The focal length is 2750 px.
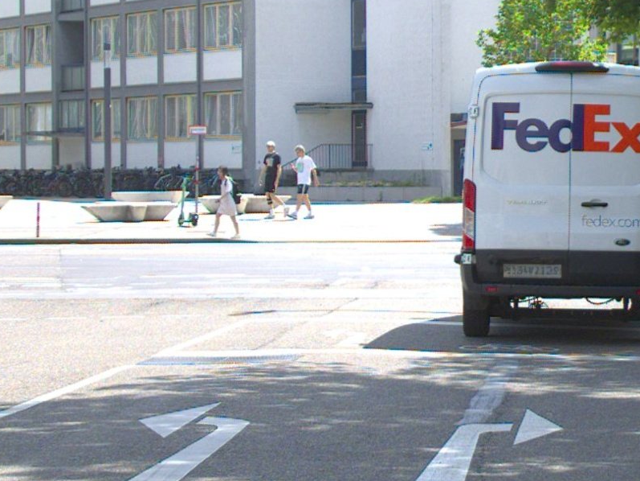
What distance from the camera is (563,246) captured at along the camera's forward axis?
80.4 feet

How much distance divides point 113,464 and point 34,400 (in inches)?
173

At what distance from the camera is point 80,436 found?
627 inches

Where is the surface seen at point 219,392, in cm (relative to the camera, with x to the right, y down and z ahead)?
(-69, 104, 1918)

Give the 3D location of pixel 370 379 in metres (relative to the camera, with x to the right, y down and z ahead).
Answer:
(0.37, 1.01, 20.23)

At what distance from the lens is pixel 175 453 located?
1492 cm

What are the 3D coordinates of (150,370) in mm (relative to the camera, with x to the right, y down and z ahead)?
(-1285, 983, 21054)

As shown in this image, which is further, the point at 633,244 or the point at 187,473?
the point at 633,244

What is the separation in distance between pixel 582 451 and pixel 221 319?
1343 centimetres

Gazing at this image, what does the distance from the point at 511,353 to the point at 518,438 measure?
283 inches

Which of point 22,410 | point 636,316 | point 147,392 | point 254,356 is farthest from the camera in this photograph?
point 636,316

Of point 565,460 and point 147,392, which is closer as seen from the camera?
point 565,460

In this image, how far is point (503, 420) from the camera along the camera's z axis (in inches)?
683

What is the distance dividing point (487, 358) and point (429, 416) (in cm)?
534

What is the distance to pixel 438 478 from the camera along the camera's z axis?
45.6 feet

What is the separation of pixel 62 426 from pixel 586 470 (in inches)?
142

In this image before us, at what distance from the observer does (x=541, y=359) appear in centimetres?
2282

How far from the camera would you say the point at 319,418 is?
17.2m

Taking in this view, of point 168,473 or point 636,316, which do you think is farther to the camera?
point 636,316

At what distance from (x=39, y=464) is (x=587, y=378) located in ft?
23.0

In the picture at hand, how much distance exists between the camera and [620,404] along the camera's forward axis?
18629 mm

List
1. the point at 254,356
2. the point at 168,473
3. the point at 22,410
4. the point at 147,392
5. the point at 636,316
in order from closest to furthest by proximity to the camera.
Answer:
the point at 168,473 < the point at 22,410 < the point at 147,392 < the point at 254,356 < the point at 636,316

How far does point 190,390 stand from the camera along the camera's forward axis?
19.3 metres
